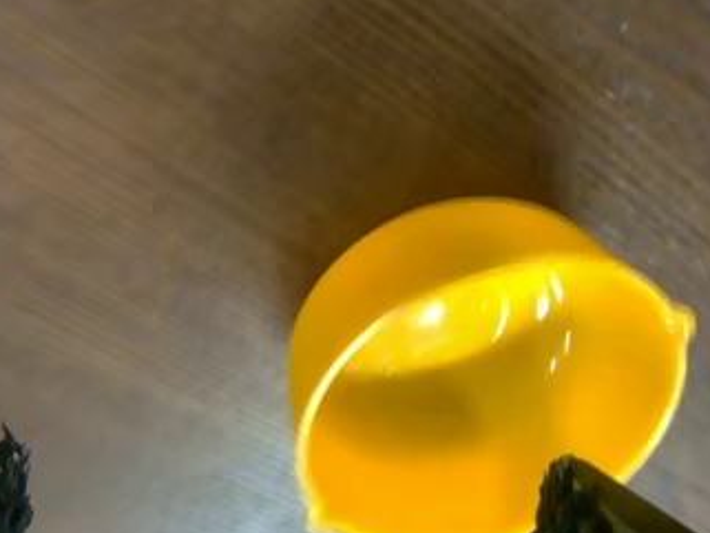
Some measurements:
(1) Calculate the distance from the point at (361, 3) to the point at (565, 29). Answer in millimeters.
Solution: 36 millimeters or so.
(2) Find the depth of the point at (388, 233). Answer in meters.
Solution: The camera is 0.123 meters from the point at (388, 233).
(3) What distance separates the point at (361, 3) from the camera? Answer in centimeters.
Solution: The depth is 11.8 centimeters.
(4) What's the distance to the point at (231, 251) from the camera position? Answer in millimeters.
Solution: Somewhere near 133 millimeters.
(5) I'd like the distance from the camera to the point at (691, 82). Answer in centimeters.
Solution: The point at (691, 82) sits about 13.4 centimeters away.
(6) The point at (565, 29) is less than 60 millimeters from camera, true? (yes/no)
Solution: No.
